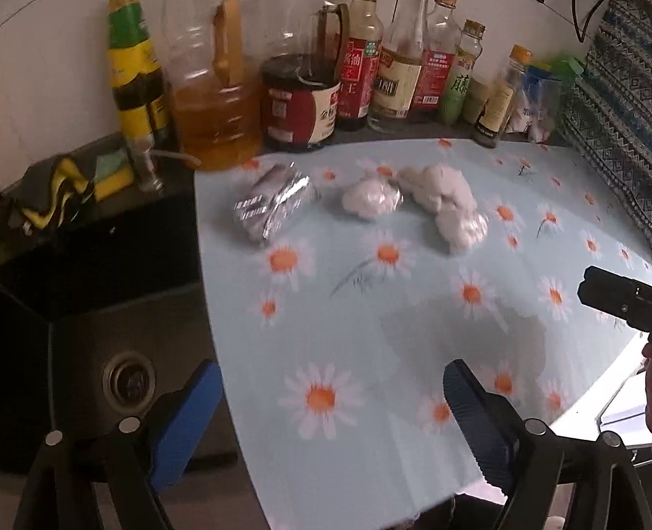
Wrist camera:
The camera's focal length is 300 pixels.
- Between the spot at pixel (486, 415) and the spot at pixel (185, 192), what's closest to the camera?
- the spot at pixel (486, 415)
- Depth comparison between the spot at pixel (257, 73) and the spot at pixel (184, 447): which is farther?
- the spot at pixel (257, 73)
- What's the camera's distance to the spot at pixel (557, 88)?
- 43.3 centimeters
